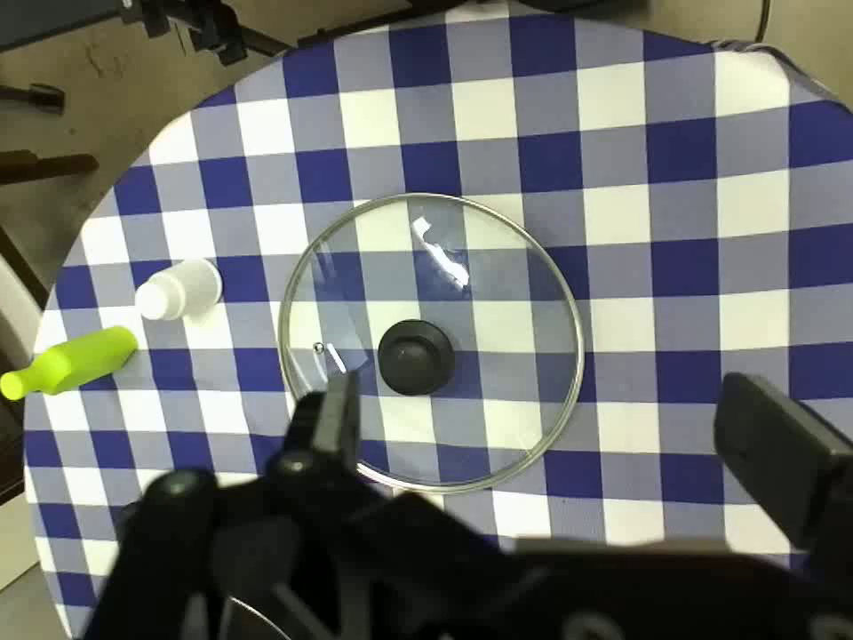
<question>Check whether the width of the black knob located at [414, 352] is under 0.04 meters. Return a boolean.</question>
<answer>false</answer>
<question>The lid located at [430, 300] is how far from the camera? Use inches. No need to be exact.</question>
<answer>Maybe 20 inches.</answer>
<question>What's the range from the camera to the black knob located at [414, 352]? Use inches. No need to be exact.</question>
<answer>18 inches from the camera.</answer>
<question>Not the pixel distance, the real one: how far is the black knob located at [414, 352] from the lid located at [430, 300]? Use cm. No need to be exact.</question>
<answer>Somewhere around 6 centimeters.</answer>
